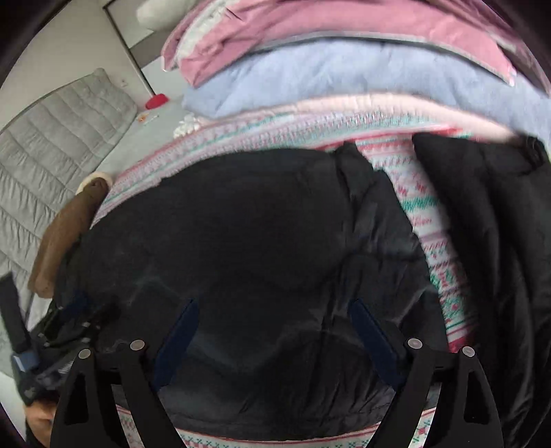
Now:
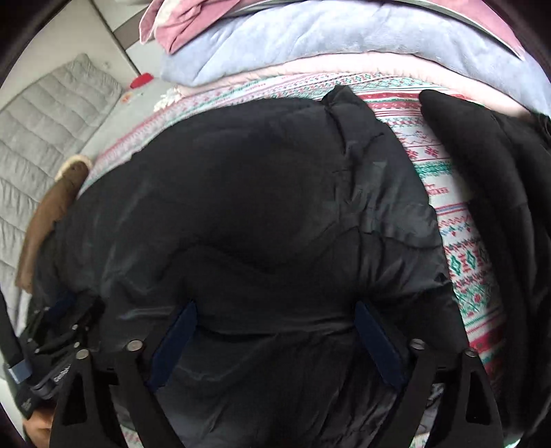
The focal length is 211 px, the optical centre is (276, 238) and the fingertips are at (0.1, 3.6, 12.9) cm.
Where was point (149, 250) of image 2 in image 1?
[172, 266]
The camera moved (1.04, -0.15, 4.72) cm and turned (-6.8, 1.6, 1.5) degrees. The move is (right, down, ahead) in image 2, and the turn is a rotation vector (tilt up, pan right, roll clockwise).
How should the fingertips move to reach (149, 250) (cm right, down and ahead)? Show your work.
Match in image 1: (172, 266)
Lens distortion: too large to triangulate
Depth by eye ≈ 16.3 cm
Right of the camera ≈ -11.2 cm
Down from the camera ≈ 1.1 cm
Offset = (right, down, depth) - fingertips = (-11.2, 1.1, 16.3) - (0.1, 3.6, 12.9) = (-11.3, -2.5, 3.4) cm
Between the fingers? no
